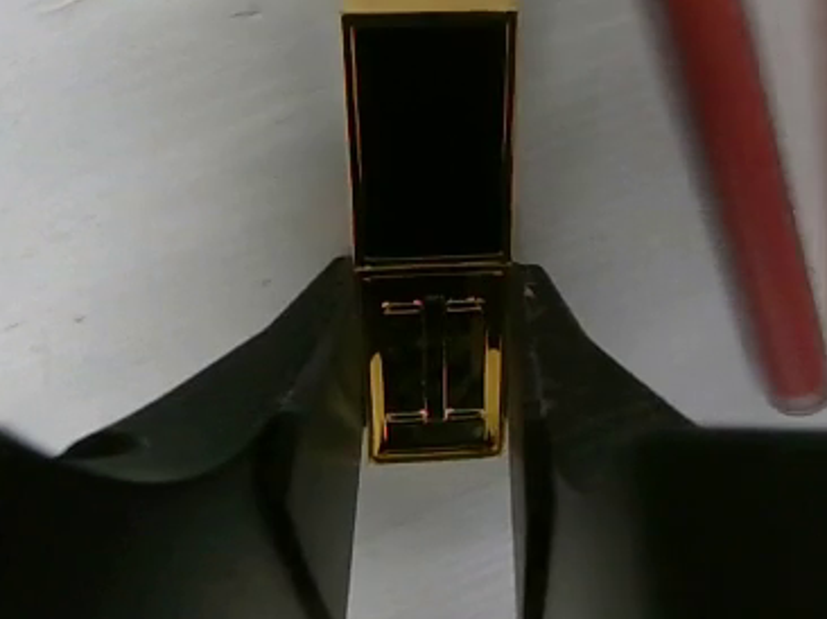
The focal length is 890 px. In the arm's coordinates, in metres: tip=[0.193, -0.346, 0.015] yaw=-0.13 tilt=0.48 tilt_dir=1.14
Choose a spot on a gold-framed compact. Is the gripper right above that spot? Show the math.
Gold-framed compact: pixel (430, 37)
Going straight down, the gripper lands at: (439, 282)
Gap right in the image ≈ -0.002 m
Gap up in the image ≈ 0.046 m
Image right, in the arm's axes = (cos(yaw), sin(yaw)) = (cos(-0.13), sin(-0.13)) = (0.992, -0.130)
Image up, in the arm's axes = (-sin(yaw), cos(yaw)) = (0.130, 0.992)
Move = gap right × image right + gap up × image up = -0.002 × (0.992, -0.130) + 0.046 × (0.130, 0.992) = (0.004, 0.046) m
New position = tip + move = (0.193, -0.346) + (0.004, 0.046) = (0.197, -0.300) m
Length of the move = √(0.004² + 0.046²) = 0.046 m
Lined up (within 0.02 m)? 0.046 ≥ 0.02, so no
